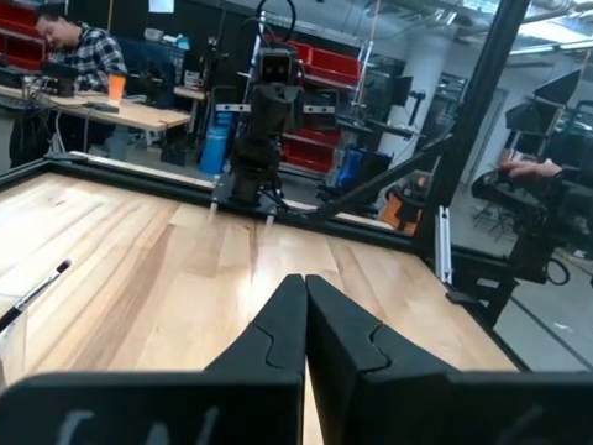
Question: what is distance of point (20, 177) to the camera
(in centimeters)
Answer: About 61.4 centimeters from the camera.

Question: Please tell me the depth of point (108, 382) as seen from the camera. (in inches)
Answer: About 1.3 inches from the camera.

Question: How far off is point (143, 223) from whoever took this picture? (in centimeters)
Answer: Roughly 60.4 centimeters from the viewpoint.

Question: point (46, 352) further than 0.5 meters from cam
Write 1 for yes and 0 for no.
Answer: 0

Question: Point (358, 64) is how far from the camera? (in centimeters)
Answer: About 437.9 centimeters.

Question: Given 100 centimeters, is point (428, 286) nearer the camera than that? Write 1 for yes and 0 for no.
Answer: 1

